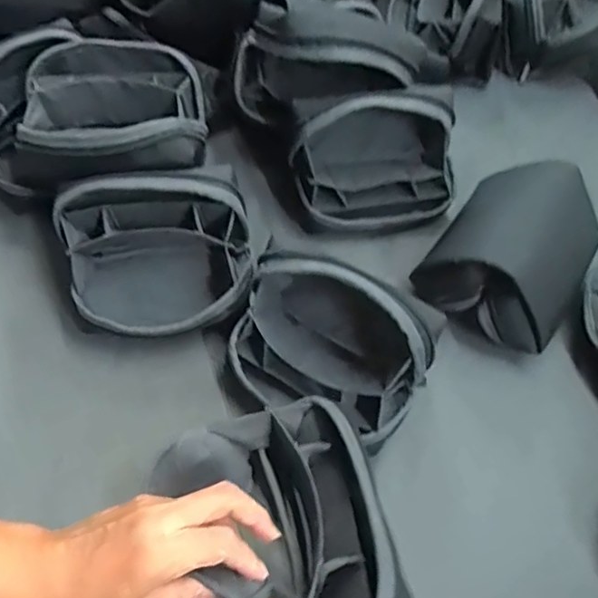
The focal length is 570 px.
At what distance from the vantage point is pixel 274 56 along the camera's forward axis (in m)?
0.554

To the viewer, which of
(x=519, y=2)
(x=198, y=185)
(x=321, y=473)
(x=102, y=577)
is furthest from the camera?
(x=519, y=2)

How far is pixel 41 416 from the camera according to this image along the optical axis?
0.543 meters

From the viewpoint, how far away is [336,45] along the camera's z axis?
21.01 inches

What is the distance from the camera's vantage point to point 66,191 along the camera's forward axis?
0.521 metres

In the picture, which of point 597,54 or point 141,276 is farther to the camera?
point 597,54

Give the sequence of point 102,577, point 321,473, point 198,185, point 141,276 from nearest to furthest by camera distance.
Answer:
point 102,577 < point 321,473 < point 198,185 < point 141,276

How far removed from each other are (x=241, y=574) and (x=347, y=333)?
240 mm

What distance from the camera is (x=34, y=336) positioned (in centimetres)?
58.9

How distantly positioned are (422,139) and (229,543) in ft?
1.520

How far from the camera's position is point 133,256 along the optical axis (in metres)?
0.567

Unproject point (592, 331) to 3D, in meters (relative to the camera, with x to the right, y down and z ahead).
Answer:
(0.281, 0.033, 0.536)

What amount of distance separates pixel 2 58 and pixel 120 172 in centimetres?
19.9

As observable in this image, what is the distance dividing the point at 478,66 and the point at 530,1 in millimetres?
92

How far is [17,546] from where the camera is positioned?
0.969 feet

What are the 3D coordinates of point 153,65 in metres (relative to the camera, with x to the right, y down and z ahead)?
(-0.145, -0.230, 0.595)

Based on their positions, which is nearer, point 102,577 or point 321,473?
point 102,577

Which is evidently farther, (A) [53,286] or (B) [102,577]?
(A) [53,286]

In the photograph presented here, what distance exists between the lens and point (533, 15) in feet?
2.498

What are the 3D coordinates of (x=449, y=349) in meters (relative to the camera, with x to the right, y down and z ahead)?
(0.154, 0.053, 0.571)

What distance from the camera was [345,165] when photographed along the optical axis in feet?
1.980

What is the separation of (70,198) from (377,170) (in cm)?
30.3

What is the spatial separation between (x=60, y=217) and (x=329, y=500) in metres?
0.347
